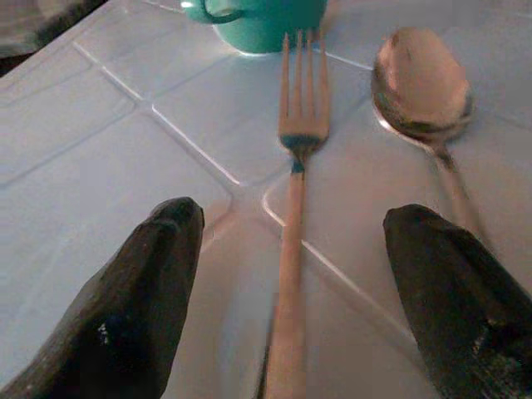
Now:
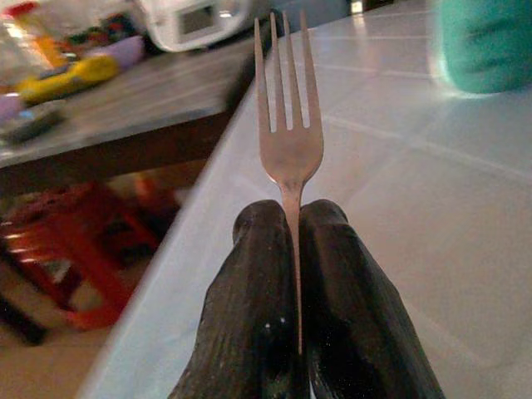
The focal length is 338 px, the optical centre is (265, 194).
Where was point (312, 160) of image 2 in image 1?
moved
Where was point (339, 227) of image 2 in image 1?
on the gripper
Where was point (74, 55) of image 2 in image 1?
out of view
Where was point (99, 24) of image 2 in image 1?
out of view
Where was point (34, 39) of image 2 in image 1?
out of view
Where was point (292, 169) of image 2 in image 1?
moved
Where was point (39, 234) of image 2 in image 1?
out of view
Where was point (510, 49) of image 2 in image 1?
out of view
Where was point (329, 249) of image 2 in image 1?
on the gripper
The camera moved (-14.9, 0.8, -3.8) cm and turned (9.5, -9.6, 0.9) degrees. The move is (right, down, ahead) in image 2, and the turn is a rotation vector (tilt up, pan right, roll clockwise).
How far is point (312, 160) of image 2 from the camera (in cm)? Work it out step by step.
In image 1: it moved, so can't triangulate
Depth ~ 11.4 cm
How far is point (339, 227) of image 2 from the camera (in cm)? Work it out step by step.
In image 1: it moves with the camera, so can't triangulate
Depth ~ 7.8 cm
